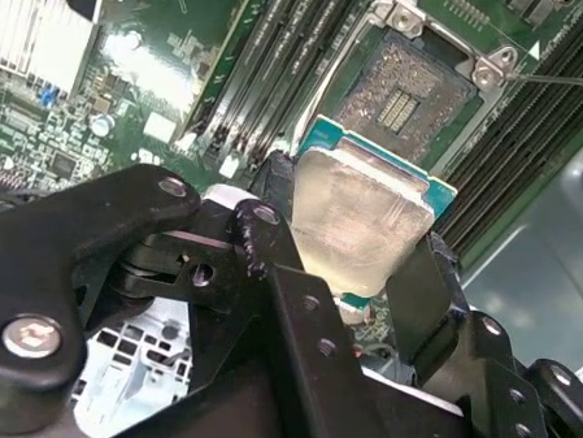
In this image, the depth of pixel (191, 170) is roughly 27.3 centimetres.
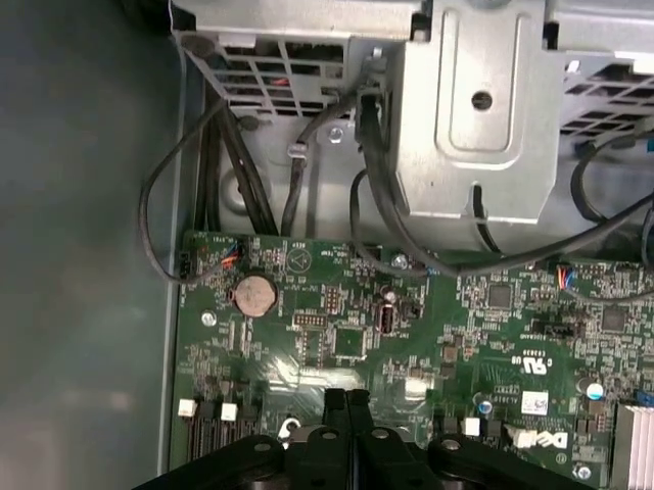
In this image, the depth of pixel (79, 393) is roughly 13.2 centimetres.
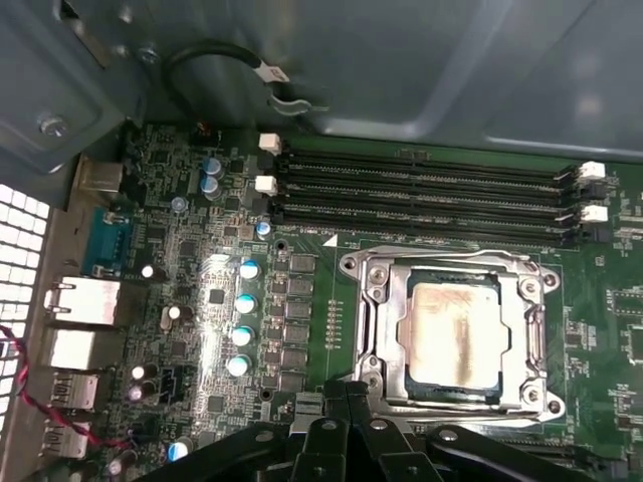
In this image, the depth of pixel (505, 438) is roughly 17.1 centimetres.
